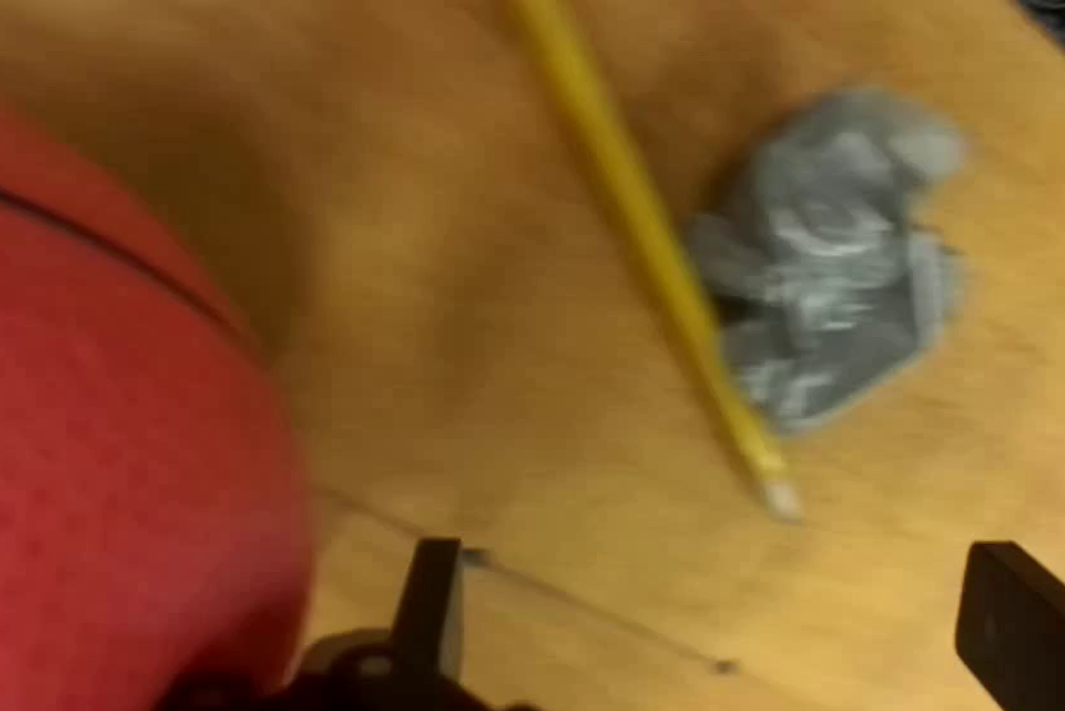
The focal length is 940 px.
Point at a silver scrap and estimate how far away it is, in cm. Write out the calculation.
Location: (833, 281)
Opposite edges: (767, 143), (917, 354)
Size in the image = √((917 - 767)² + (354 - 143)²) = 259 px
Real size ≈ 4.5 cm
Distance = focal length × real size / size in the image = 940 × 4.5 / 259 = 16.3 cm
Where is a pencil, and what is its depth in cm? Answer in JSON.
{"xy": [561, 54], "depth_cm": 14.9}
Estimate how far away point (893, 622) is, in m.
0.227
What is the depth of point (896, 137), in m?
0.151
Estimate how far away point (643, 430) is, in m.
0.188
